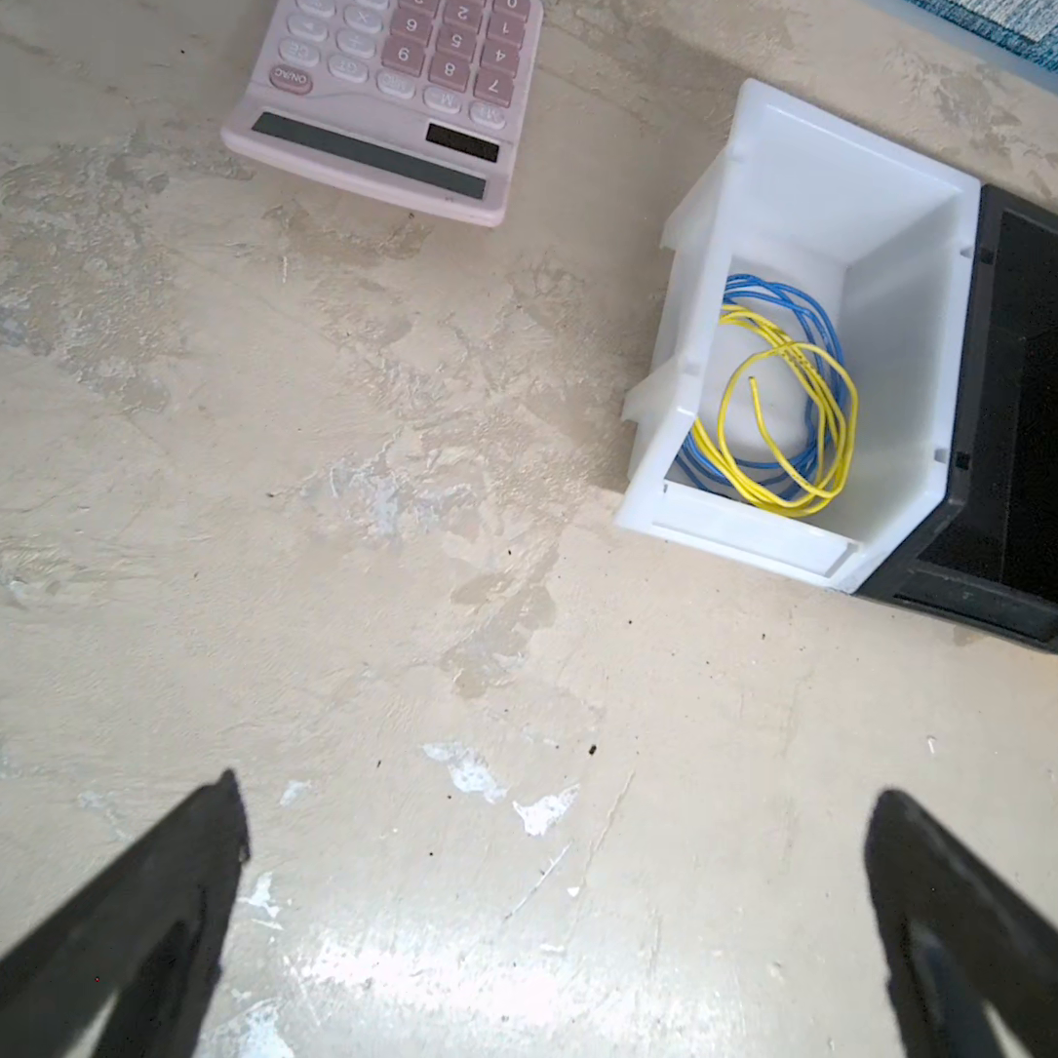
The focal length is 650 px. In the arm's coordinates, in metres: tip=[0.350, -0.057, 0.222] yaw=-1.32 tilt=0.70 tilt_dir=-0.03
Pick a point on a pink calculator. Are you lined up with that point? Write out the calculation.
Pink calculator: pixel (394, 61)
Spot straight below the gripper: (440, 675)
Offset right in the picture ~ -0.031 m
Offset up in the picture ~ 0.259 m
Picture right, in the arm's axes = (cos(yaw), sin(yaw)) = (cos(-1.32), sin(-1.32)) = (0.248, -0.969)
Picture up, in the arm's axes = (-sin(yaw), cos(yaw)) = (0.969, 0.248)
Move = offset right * picture right + offset up * picture up = -0.031 * (0.248, -0.969) + 0.259 * (0.969, 0.248) = (0.243, 0.094) m
New position = tip + move = (0.350, -0.057) + (0.243, 0.094) = (0.593, 0.037) m
Distance to move = sqrt(0.243**2 + 0.094**2) = 0.261 m
Lined up (within 0.02 m)? 0.261 >= 0.02, so no
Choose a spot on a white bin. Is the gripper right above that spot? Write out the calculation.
White bin: pixel (850, 183)
Spot straight below the gripper: (440, 675)
Offset right in the picture ~ 0.178 m
Offset up in the picture ~ 0.206 m
Picture right, in the arm's axes = (cos(yaw), sin(yaw)) = (cos(-1.32), sin(-1.32)) = (0.248, -0.969)
Picture up, in the arm's axes = (-sin(yaw), cos(yaw)) = (0.969, 0.248)
Move = offset right * picture right + offset up * picture up = 0.178 * (0.248, -0.969) + 0.206 * (0.969, 0.248) = (0.244, -0.121) m
New position = tip + move = (0.350, -0.057) + (0.244, -0.121) = (0.594, -0.178) m
Distance to move = sqrt(0.244**2 + (-0.121)**2) = 0.272 m
Lined up (within 0.02 m)? 0.272 >= 0.02, so no
